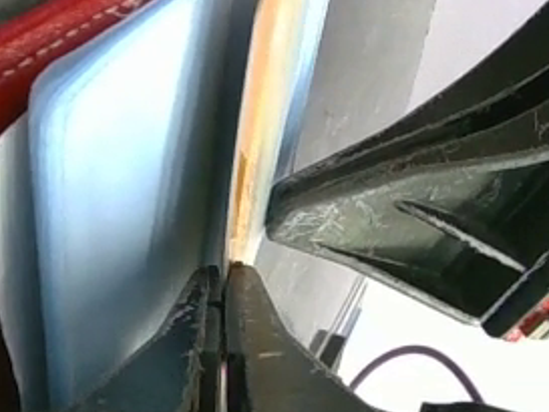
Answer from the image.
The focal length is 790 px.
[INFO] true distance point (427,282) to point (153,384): 164 mm
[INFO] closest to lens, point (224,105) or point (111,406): Point (111,406)
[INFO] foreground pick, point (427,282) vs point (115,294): Point (115,294)
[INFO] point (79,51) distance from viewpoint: 93 mm
